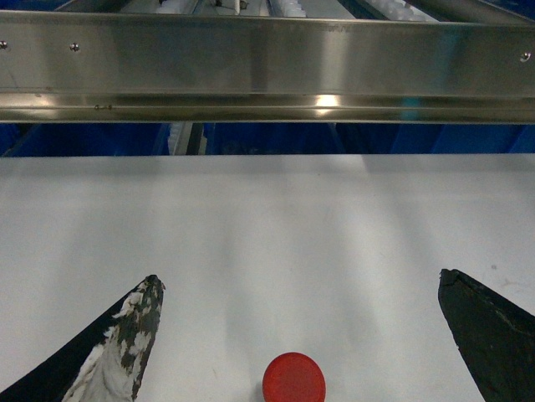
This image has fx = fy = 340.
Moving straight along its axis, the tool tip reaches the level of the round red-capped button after 0.04 metres.
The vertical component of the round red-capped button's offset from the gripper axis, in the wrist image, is 0.12 metres down.
